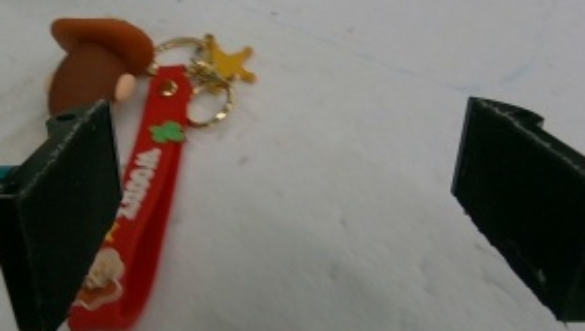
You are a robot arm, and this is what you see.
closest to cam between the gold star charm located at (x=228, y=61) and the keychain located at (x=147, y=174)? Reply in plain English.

That's the keychain.

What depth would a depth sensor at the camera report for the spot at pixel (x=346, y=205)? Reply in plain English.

The spot at pixel (x=346, y=205) sits about 0.156 meters away.

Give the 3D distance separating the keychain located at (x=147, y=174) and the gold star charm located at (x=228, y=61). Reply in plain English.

About 0.067 meters apart.

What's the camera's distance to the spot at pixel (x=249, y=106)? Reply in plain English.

Approximately 0.181 meters.

